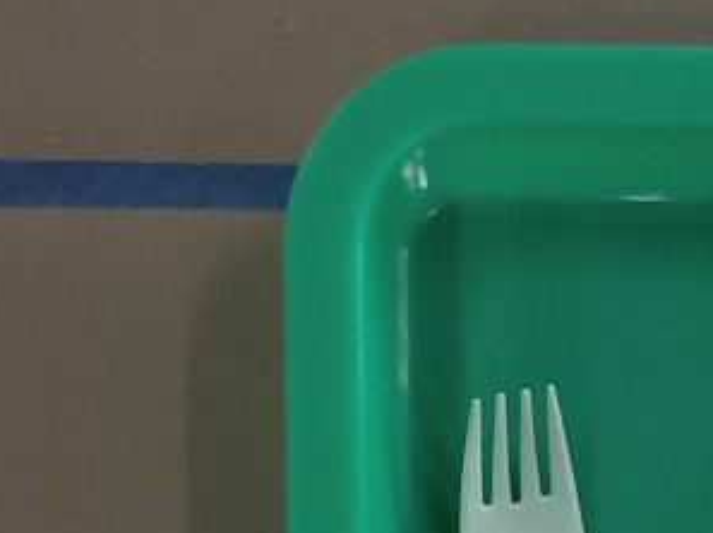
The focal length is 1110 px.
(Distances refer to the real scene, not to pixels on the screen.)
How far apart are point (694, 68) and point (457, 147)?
1.77 inches

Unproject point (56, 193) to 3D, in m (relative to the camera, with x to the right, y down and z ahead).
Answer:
(-0.061, -0.015, 0.230)

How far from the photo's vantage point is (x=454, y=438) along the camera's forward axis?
0.226m

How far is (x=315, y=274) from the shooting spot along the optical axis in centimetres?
19.8

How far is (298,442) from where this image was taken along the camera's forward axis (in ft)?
0.641

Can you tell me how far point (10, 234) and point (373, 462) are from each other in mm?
89

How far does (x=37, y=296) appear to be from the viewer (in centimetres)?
22.8

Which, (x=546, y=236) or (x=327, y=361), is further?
(x=546, y=236)

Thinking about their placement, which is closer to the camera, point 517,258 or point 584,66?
point 584,66

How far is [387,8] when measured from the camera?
0.236m

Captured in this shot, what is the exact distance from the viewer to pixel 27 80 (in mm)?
232

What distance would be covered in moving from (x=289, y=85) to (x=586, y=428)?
0.094 m

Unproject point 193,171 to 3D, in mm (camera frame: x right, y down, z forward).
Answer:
(-34, -19, 231)

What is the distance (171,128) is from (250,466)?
0.072m

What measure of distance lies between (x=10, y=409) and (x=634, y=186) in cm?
13.5

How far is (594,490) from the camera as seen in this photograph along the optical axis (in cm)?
22.7

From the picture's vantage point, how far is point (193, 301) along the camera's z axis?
22.9 cm

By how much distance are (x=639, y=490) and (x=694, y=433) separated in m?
0.017

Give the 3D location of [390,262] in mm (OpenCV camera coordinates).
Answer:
(7, -1, 221)

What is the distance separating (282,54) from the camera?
0.234 metres

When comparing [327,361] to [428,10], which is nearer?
[327,361]
